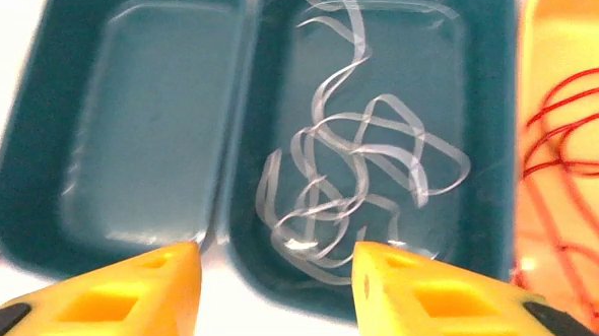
1. For the teal tray near (492,117), what's the left/right correction for the gripper? Give it in cm.
13.4 right
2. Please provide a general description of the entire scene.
Two dark teal trays stand side by side on a white surface; the left one is empty, while the other holds tangled, translucent pale strips. At the right edge, red cord-like strands lie in or on an orange-yellow object that is only partly visible. Two yellow gripper fingers extend into view from the bottom of the photo.
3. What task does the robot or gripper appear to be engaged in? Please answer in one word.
Sorting
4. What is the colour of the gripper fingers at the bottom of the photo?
The gripper fingers are yellow.
5. If I'm looking through this camera, how far away is the teal tray near (492,117)? Give it in cm.
24.3
